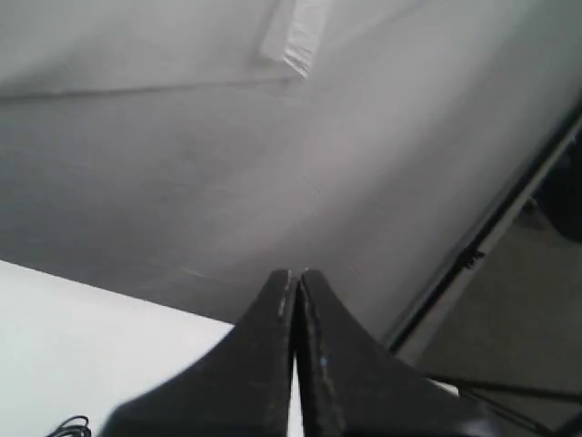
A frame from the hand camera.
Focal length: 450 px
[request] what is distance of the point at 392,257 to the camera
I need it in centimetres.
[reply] 99.2
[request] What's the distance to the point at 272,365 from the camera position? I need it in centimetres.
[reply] 7.0
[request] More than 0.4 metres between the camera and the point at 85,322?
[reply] yes
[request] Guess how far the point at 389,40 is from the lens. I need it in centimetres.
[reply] 71.9
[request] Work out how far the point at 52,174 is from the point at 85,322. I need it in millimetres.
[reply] 501
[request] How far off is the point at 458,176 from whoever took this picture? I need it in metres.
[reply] 0.873
